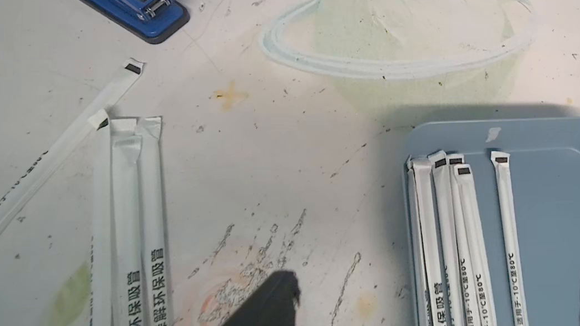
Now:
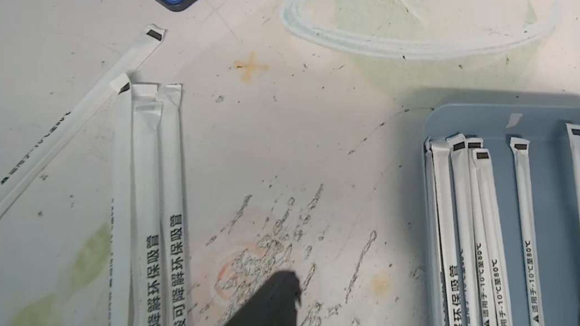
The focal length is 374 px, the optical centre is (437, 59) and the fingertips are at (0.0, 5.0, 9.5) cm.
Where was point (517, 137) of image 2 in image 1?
[498, 150]
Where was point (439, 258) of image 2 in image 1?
[423, 276]
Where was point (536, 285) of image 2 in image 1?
[520, 297]
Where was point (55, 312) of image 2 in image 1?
out of view
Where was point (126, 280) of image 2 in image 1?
[107, 319]
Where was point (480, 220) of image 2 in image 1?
[463, 235]
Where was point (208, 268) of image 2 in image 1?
[191, 301]
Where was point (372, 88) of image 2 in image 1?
[353, 109]
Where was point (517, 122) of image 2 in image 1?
[497, 136]
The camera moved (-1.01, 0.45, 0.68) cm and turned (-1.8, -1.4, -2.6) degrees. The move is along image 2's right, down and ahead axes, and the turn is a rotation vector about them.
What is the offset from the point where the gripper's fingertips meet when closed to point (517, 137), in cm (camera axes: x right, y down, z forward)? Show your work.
In image 1: (498, 150)
Lens distortion: small
Without the rotation = (498, 150) rotated by (1.8, 1.4, 2.6) degrees = (503, 141)
Disparity in x = 503 - 517 = -14 px
Pixels from centre = 503 - 437 = 66 px
Depth = (focal length * move right - pixels from centre * move ahead) / disparity = (374 * (-1.01) - 66 * 0.68) / (-14) = (-377.74 - 44.88) / (-14) = -422.62 / (-14) = 30.2 cm
Right of the camera: about 6.5 cm
Down from the camera: about 5.8 cm
Offset = (right, down, depth) - fingertips = (6.5, 5.8, 30.2) - (0.0, 5.0, 9.5) = (6.5, 0.8, 20.7) cm
Between the fingers? no
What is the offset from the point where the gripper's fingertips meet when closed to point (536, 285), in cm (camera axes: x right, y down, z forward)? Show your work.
In image 1: (520, 297)
Lens distortion: small, but non-square pixels can throw off triangulation
Estimated depth: about 25.5 cm
Right of the camera: about 6.8 cm
Down from the camera: about 14.3 cm
Offset = (right, down, depth) - fingertips = (6.8, 14.3, 25.5) - (0.0, 5.0, 9.5) = (6.8, 9.3, 16.0) cm
Between the fingers? no
